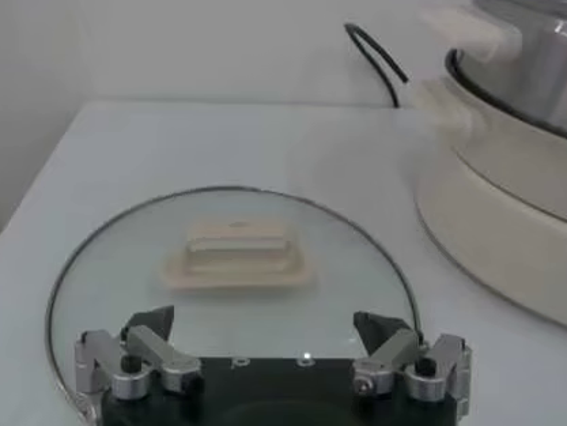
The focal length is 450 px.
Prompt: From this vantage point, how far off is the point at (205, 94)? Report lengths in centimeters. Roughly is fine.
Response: around 62 cm

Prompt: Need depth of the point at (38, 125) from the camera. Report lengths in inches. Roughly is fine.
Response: around 24 in

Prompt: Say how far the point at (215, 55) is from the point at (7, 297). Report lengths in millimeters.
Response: around 400 mm

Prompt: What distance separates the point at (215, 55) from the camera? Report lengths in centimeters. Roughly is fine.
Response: around 59 cm

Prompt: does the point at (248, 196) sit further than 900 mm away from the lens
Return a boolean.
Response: false

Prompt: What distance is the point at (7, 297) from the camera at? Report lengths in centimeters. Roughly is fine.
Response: around 32 cm

